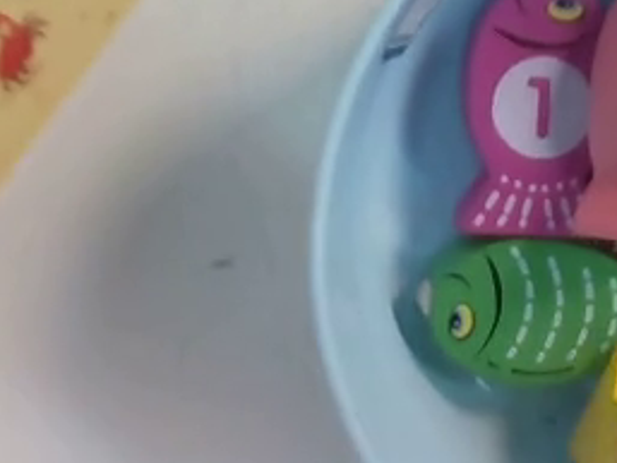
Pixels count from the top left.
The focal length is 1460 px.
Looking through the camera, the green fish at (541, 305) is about 207mm away.
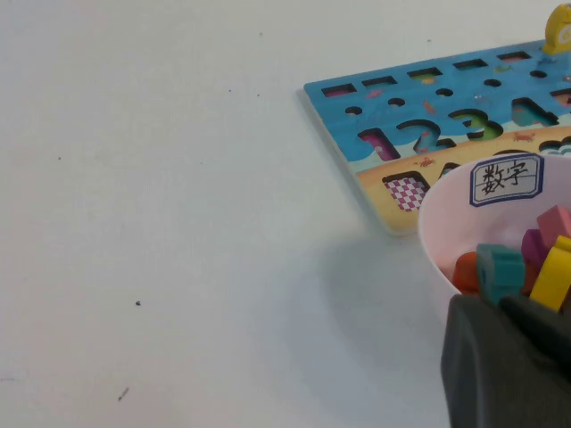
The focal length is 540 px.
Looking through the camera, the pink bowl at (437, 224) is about 264mm away.
